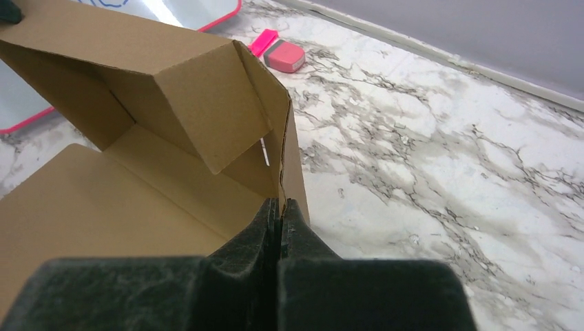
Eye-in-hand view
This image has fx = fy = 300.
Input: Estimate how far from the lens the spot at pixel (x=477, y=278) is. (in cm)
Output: 26cm.
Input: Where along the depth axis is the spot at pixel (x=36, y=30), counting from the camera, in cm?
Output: 22cm.
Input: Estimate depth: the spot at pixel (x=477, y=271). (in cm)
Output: 26cm.
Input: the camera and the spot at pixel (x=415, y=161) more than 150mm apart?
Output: Yep.
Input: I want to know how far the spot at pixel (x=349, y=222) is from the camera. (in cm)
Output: 30cm.
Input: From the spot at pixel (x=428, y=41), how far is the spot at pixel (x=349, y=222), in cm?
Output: 32cm.
